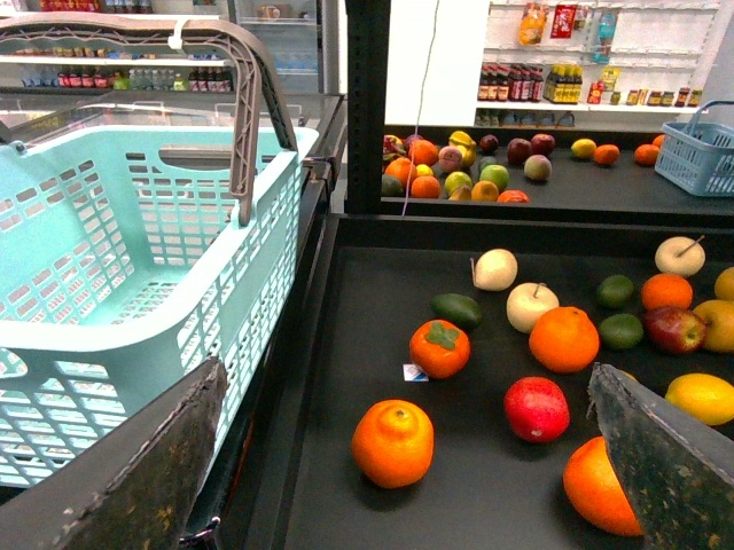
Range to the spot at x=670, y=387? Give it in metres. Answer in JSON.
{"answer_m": 0.628}
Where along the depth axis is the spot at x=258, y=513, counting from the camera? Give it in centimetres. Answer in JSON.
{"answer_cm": 41.6}
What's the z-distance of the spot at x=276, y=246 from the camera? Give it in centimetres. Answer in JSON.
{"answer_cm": 42.9}
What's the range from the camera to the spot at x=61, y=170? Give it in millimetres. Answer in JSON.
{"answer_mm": 466}
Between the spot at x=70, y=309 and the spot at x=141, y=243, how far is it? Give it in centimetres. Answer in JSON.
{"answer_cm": 12.2}
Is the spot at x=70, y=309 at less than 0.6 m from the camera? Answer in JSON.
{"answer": true}
